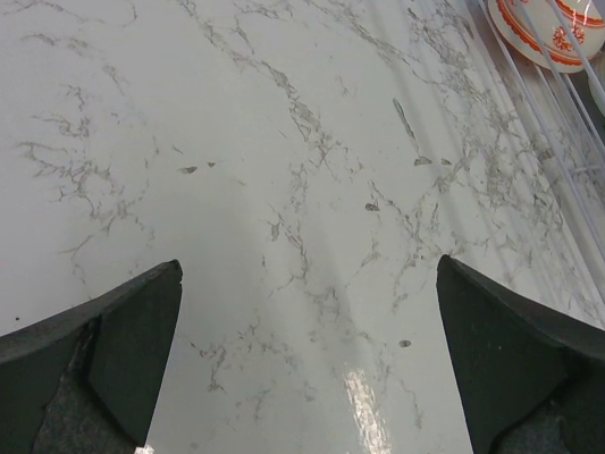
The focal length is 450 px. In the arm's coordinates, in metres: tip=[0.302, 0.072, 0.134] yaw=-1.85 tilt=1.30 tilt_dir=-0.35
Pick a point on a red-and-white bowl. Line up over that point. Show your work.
Red-and-white bowl: pixel (534, 9)
Where the gripper would land: (260, 330)
Offset right in the image ≈ 0.209 m
Offset up in the image ≈ 0.258 m
Image right, in the arm's axes = (cos(yaw), sin(yaw)) = (cos(-1.85), sin(-1.85)) = (-0.276, -0.961)
Image up, in the arm's axes = (-sin(yaw), cos(yaw)) = (0.961, -0.276)
Move = offset right × image right + offset up × image up = 0.209 × (-0.276, -0.961) + 0.258 × (0.961, -0.276) = (0.190, -0.272) m
New position = tip + move = (0.302, 0.072) + (0.190, -0.272) = (0.492, -0.200) m
Length of the move = √(0.190² + (-0.272)²) = 0.332 m
Lined up already (within 0.02 m)? 0.332 ≥ 0.02, so no
